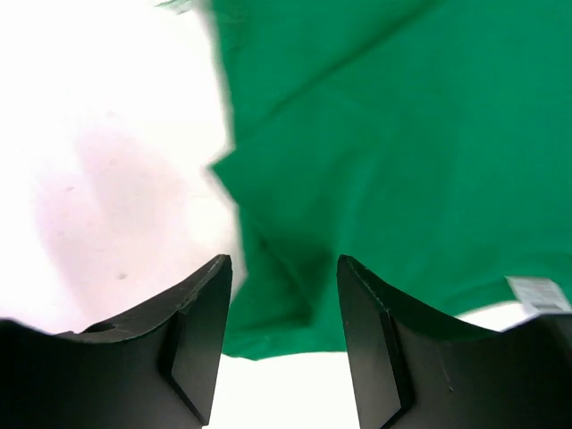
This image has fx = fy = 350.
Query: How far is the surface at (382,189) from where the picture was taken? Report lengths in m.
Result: 0.191m
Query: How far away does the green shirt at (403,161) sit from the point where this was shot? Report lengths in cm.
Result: 18.4cm
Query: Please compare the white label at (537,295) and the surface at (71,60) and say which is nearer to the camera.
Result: the surface at (71,60)
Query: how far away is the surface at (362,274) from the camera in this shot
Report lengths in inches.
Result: 4.5in
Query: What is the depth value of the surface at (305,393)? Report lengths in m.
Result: 0.281m
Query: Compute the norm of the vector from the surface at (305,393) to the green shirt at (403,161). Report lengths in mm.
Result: 202mm
